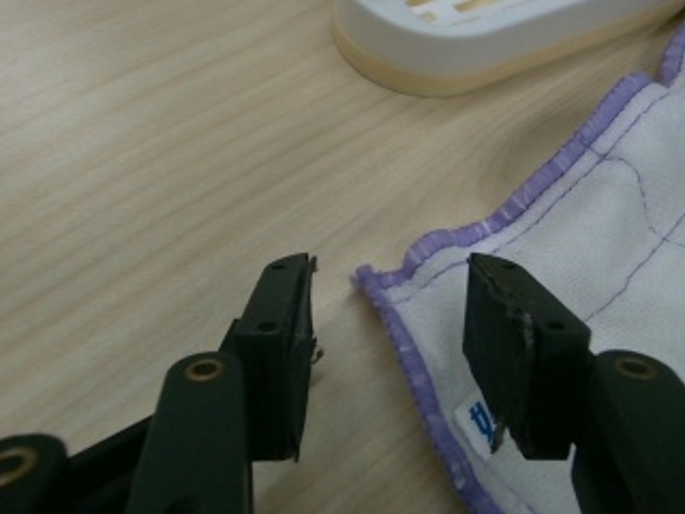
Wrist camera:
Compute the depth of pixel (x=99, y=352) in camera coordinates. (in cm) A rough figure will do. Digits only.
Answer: 12
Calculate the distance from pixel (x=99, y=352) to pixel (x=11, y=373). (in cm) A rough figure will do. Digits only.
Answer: 2
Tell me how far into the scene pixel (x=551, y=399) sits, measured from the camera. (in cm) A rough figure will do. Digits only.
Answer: 7
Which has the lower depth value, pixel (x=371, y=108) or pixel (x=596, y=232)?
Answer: pixel (x=596, y=232)
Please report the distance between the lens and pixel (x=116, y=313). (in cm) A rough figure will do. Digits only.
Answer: 12
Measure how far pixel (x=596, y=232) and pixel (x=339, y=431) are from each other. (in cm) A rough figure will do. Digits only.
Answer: 9
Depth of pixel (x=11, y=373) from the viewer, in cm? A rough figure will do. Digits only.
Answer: 11
